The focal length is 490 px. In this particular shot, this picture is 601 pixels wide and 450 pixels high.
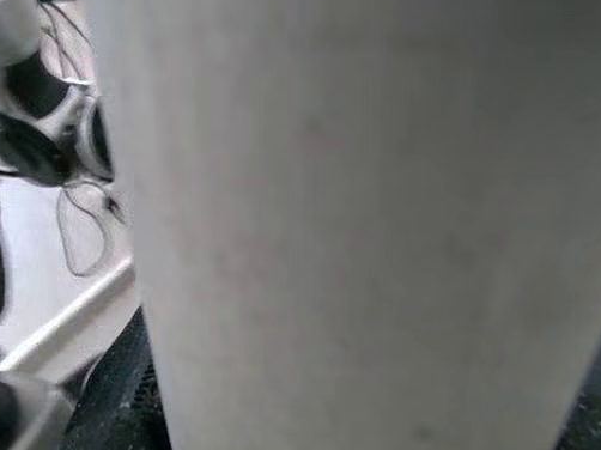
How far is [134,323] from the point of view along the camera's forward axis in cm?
7.8

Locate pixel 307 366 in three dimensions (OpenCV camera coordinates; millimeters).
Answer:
(1, 15, 52)

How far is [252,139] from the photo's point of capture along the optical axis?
0.143ft

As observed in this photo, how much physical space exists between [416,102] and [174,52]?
0.071 feet

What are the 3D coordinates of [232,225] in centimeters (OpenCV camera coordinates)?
(-0.7, 0.0, 4.7)

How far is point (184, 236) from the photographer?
0.163ft

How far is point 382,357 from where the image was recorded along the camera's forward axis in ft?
0.169

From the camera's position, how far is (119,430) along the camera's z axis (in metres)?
0.060

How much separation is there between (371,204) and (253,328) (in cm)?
1.8

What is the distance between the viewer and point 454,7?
0.038 meters

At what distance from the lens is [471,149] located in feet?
0.140

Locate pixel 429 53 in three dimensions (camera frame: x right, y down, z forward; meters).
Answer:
(0.010, -0.014, 0.040)

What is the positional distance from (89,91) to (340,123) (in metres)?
0.383

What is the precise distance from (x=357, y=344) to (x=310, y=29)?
3.1 centimetres

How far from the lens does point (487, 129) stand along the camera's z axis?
0.042m

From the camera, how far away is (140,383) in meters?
0.064
